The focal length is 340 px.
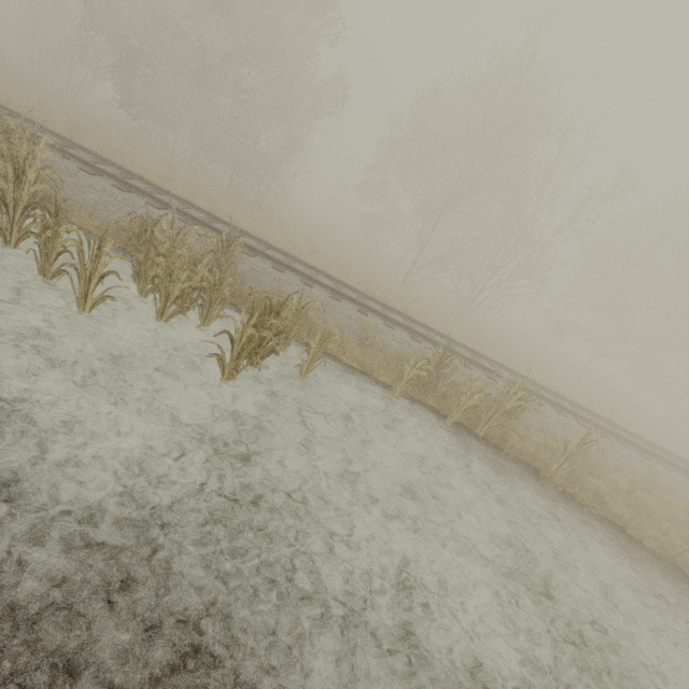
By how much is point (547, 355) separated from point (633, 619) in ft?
80.5

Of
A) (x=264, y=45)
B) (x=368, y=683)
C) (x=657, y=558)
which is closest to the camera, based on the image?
(x=368, y=683)

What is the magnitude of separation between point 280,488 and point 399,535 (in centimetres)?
192

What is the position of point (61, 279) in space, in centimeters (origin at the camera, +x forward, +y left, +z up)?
(656, 538, 124)

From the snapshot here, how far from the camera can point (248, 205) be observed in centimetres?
1978

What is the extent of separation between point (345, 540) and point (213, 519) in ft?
5.65

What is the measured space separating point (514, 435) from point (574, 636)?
4.86 meters

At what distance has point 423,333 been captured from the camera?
12.8 m

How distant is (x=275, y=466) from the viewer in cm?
506

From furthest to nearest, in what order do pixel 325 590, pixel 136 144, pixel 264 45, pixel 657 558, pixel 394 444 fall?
pixel 264 45 → pixel 136 144 → pixel 657 558 → pixel 394 444 → pixel 325 590

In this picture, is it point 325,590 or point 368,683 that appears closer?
point 368,683

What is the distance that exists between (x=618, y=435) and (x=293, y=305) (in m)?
13.3

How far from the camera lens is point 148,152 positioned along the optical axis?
1908cm

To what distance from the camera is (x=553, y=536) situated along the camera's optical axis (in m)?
6.90

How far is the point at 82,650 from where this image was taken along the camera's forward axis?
258 cm

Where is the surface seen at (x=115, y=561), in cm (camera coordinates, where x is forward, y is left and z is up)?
(315, 209, -198)

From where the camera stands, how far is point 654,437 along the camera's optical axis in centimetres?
1962

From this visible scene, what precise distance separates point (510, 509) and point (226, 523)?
576 cm

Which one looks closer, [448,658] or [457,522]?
[448,658]

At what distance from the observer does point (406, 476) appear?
6.35 metres

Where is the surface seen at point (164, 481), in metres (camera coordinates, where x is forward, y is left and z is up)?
(4.05, 2.12, -1.61)

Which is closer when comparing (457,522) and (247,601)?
(247,601)

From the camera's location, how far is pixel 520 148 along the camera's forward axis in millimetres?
24203
